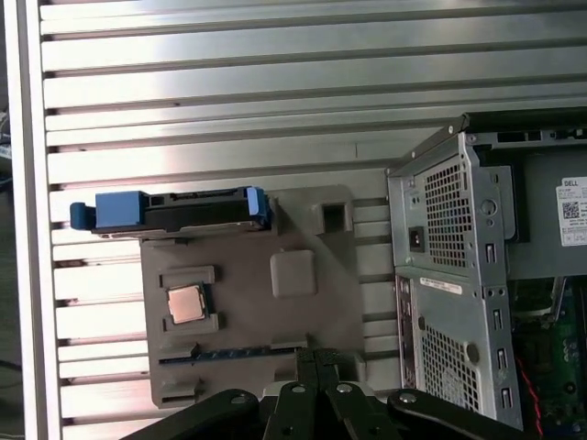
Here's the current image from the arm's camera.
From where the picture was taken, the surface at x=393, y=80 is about 39 centimetres away.
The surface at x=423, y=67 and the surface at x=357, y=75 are 7 centimetres apart.
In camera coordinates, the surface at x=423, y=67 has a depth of 39 centimetres.
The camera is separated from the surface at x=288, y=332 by 37 centimetres.
